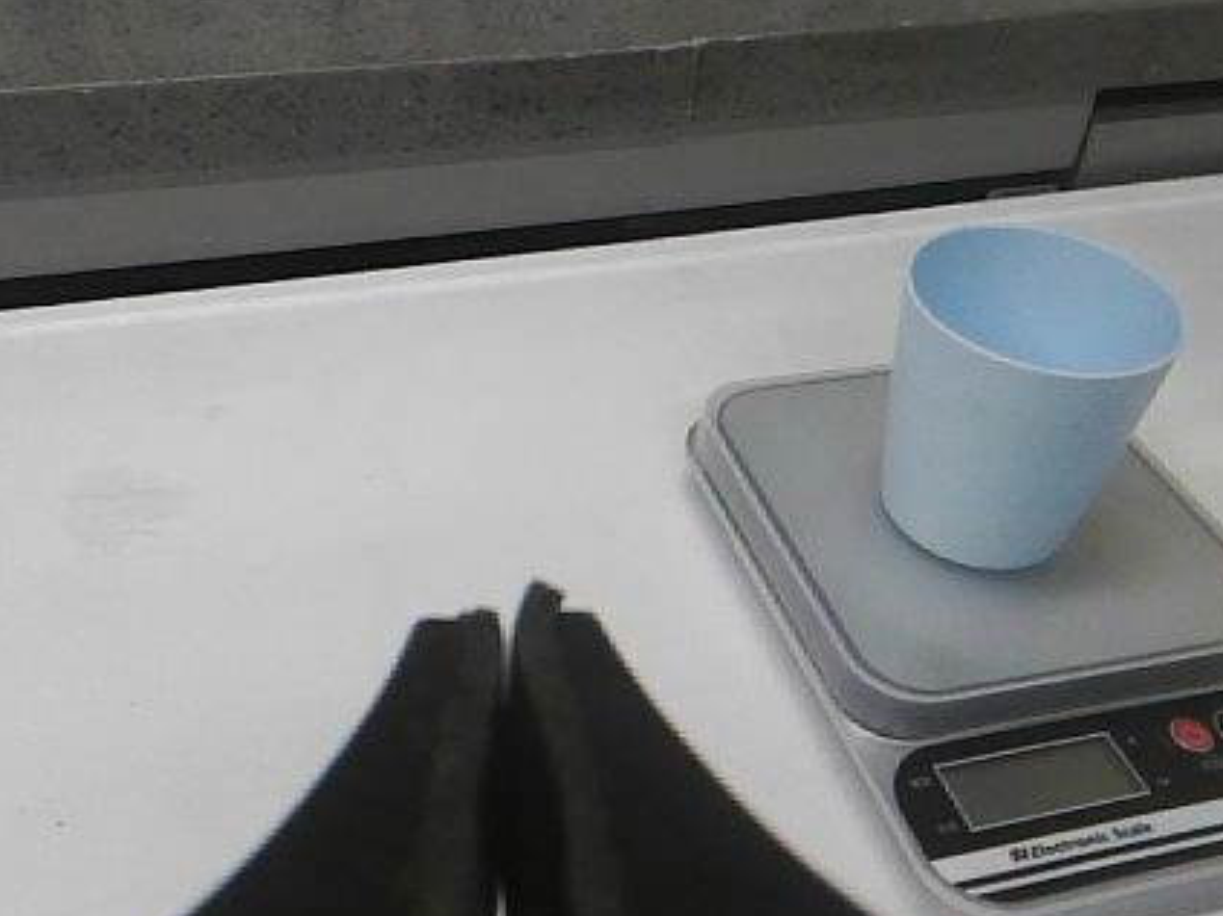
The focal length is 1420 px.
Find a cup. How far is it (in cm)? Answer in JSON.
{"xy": [1022, 397], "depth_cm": 37.3}
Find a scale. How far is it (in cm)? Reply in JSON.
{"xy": [1048, 608], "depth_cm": 41.4}
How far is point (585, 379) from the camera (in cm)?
54.8
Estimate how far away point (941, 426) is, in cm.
39.7
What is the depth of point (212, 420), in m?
0.52
